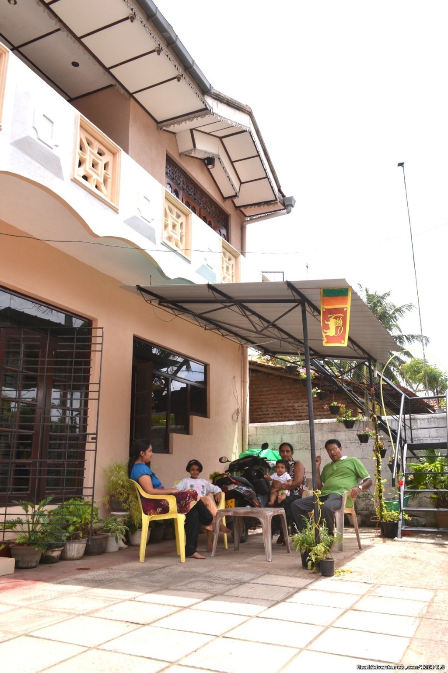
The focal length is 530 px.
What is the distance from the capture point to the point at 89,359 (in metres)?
6.34

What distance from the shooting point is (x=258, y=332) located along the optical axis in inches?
307

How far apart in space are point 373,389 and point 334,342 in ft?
10.8

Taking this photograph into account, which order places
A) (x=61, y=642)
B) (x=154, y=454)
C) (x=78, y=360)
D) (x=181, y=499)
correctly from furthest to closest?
(x=154, y=454) > (x=78, y=360) > (x=181, y=499) > (x=61, y=642)

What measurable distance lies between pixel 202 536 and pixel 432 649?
5.33 meters

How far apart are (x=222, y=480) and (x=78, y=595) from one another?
3.56 meters

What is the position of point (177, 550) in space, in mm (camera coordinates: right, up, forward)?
(-514, -2374, 5859)

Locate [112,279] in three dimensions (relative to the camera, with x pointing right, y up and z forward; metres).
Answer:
(-1.57, 0.80, 7.44)

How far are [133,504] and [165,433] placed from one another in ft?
6.42

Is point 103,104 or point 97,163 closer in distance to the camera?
point 97,163

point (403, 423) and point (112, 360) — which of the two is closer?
point (112, 360)

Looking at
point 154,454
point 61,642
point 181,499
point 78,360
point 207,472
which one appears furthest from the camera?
point 207,472

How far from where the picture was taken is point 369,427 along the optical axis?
378 inches

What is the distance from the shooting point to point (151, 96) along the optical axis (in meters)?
7.66

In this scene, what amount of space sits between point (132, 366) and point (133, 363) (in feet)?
0.36

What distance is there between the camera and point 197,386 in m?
9.62

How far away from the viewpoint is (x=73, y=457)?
21.6 feet

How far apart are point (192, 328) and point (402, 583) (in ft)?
19.2

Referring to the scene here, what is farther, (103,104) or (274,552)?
(103,104)

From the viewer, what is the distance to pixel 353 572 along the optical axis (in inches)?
198

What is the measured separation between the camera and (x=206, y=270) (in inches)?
318

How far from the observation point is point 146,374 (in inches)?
308

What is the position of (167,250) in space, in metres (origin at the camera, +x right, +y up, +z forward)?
(-0.74, 1.13, 6.94)
